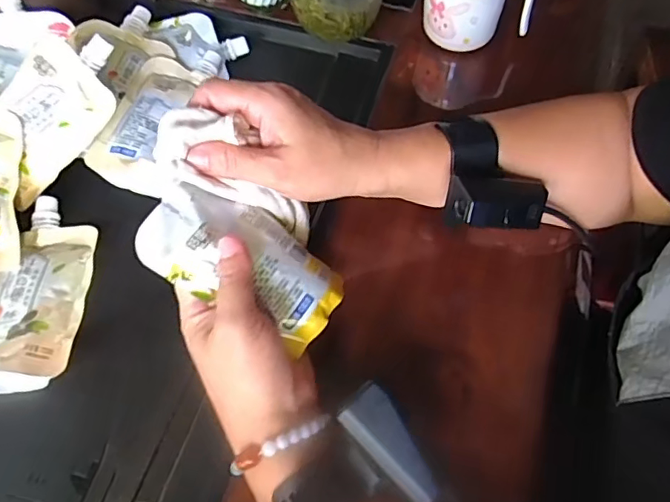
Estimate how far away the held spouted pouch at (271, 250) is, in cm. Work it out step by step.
Edge pixels: (152, 212), (330, 315)
Actual span: about 13.4 cm
Apparent span = sqrt((330 - 152)^2 + (315 - 212)^2) = 206 px
Focal length: about 530 px
Distance from the camera = focal length * actual span / apparent span = 530 * 13.4 / 206 = 34.5 cm
